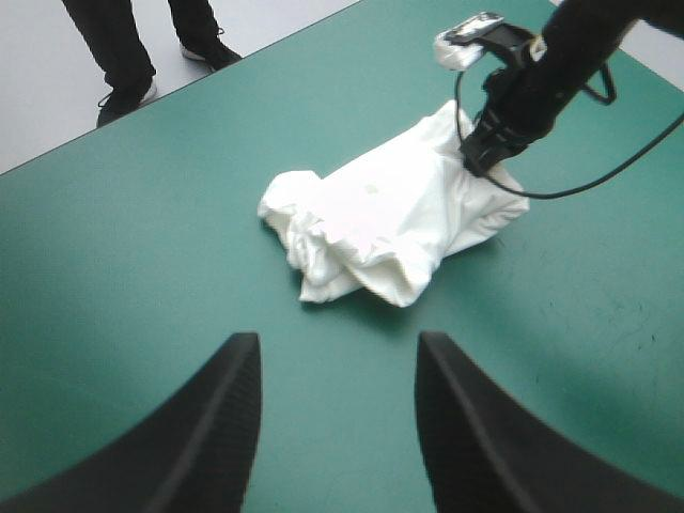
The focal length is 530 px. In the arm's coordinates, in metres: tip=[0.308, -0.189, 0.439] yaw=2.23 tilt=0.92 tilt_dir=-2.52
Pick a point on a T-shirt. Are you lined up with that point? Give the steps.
T-shirt: pixel (385, 214)
Spot straight below the gripper: (327, 509)
Error right in the image ~ 0.058 m
Error up in the image ~ 0.240 m
Image right, in the arm's axes = (cos(yaw), sin(yaw)) = (cos(2.23), sin(2.23)) = (-0.612, 0.790)
Image up, in the arm's axes = (-sin(yaw), cos(yaw)) = (-0.790, -0.612)
Move = error right * image right + error up * image up = 0.058 * (-0.612, 0.790) + 0.240 * (-0.790, -0.612) = (-0.225, -0.101) m
Target = tip + move = (0.308, -0.189) + (-0.225, -0.101) = (0.083, -0.290) m
Length of the move = sqrt((-0.225)**2 + (-0.101)**2) = 0.247 m
Lined up (within 0.02 m)? 0.247 >= 0.02, so no
